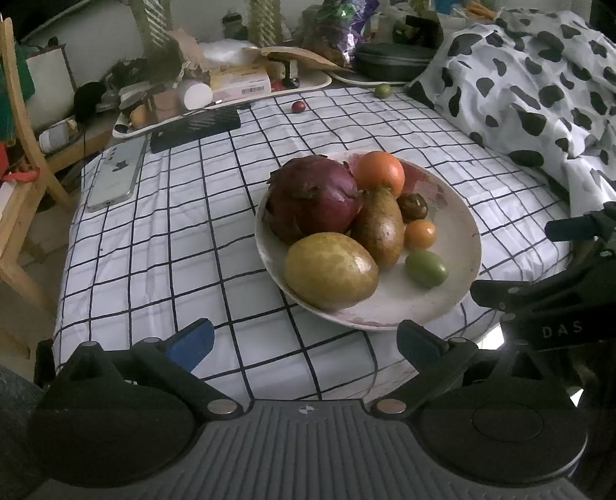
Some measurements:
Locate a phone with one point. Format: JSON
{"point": [116, 175]}
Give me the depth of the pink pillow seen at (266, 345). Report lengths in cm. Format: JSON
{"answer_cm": null}
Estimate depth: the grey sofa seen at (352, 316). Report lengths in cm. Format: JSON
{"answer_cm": null}
